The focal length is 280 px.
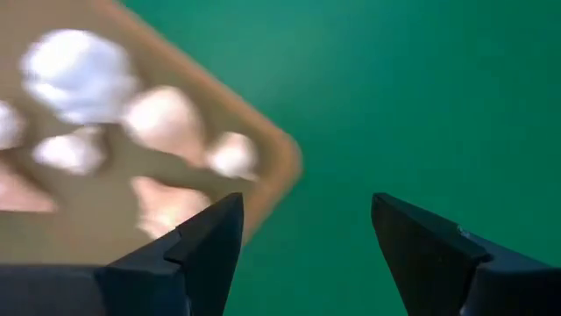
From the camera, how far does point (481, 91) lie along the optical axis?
25.2cm

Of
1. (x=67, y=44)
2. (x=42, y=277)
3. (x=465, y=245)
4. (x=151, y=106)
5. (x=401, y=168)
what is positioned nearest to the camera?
(x=42, y=277)

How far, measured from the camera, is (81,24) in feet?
0.68

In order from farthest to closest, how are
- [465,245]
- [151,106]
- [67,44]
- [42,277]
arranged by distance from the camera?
1. [151,106]
2. [67,44]
3. [465,245]
4. [42,277]

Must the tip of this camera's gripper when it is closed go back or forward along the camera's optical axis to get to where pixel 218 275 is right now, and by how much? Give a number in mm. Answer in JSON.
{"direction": "back", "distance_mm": 30}

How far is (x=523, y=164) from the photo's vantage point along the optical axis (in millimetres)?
263

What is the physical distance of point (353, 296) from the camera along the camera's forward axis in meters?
0.26

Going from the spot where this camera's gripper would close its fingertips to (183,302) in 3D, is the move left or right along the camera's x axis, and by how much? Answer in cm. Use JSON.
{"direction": "left", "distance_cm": 3.1}

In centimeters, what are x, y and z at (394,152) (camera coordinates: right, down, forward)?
(9.8, -0.7, 24.7)

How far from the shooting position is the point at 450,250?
0.211 ft

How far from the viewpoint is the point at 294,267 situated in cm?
24.7

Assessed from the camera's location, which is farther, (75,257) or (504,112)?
(504,112)

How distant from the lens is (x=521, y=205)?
0.877ft

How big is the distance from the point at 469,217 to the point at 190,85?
0.27m

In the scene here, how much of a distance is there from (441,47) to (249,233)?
0.23 meters

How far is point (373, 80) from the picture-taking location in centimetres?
23.9

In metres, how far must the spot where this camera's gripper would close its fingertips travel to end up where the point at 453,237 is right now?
0.05

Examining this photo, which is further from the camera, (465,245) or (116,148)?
(116,148)

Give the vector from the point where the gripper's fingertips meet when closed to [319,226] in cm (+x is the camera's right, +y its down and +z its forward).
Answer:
(2.2, 3.8, 13.6)

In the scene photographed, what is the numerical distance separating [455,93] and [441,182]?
3.13 inches

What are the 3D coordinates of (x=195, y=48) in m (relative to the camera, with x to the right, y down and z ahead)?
(-0.068, -0.087, 0.219)

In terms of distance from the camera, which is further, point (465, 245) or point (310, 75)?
point (310, 75)

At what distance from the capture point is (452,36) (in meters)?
0.24

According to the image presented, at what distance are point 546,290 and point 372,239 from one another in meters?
0.22

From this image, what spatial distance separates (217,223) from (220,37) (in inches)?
7.25

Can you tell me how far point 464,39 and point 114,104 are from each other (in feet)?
0.93

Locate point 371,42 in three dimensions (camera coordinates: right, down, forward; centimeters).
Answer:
(7.4, -9.8, 23.6)
